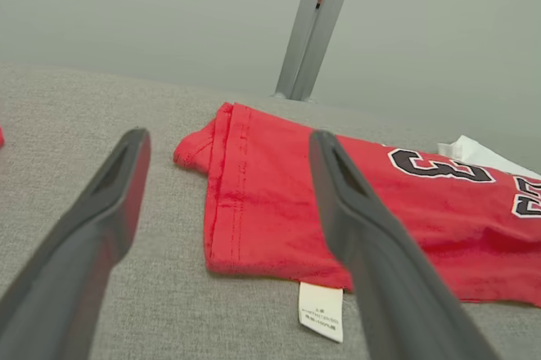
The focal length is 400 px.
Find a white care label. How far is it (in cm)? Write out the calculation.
Position in the image: (320, 300)
Endpoints: (320, 286), (320, 334)
Size in pixels = 334 − 286 = 48 px
Real size ≈ 2.7 cm
Distance = focal length × real size / size in pixels = 400 × 2.7 / 48 = 22.5 cm
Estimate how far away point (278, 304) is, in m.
0.229
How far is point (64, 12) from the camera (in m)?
0.710
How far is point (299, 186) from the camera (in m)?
0.299
